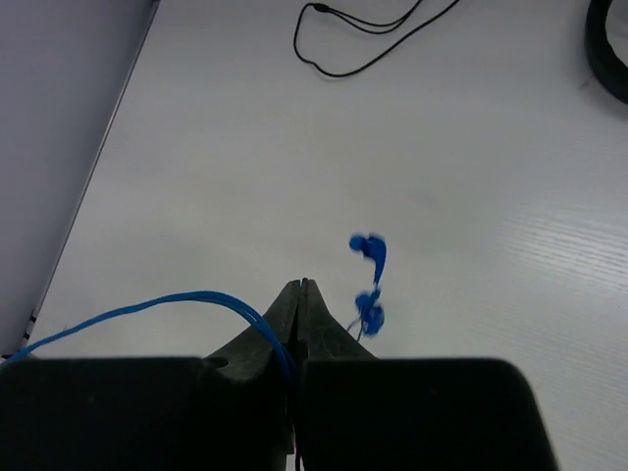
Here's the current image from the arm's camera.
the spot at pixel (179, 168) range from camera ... 54.4 centimeters.
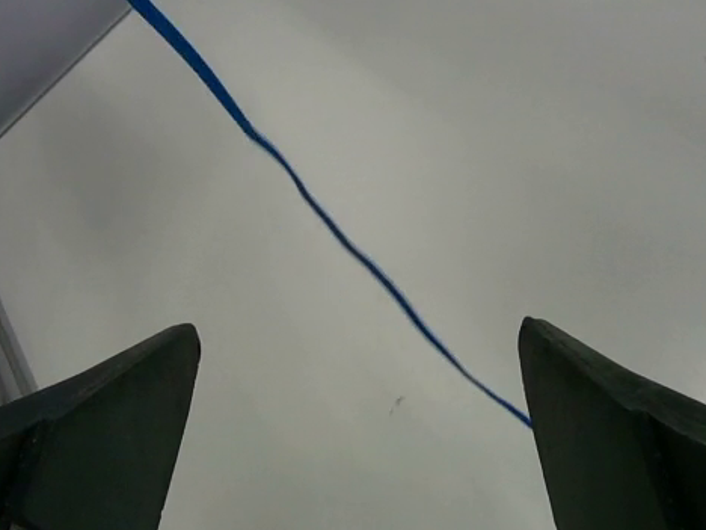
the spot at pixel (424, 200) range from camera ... 35.1 centimeters.
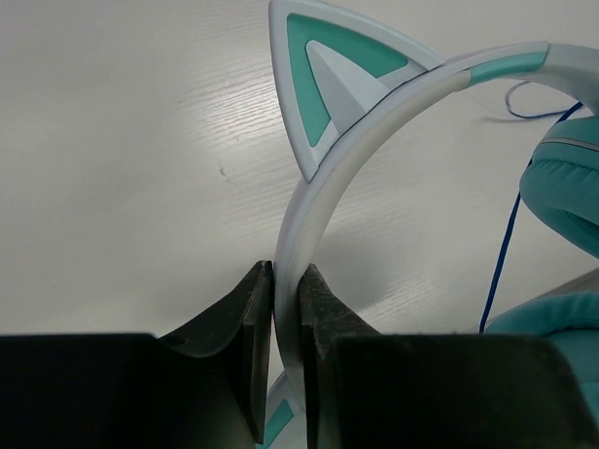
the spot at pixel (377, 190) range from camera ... 30.5 centimeters.
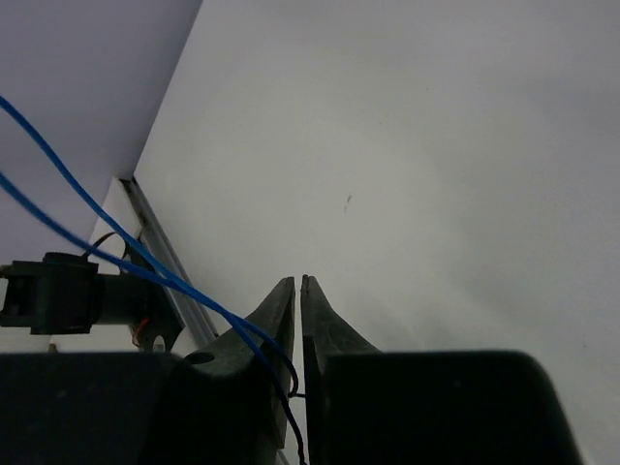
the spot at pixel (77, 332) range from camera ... 40.8 centimeters.
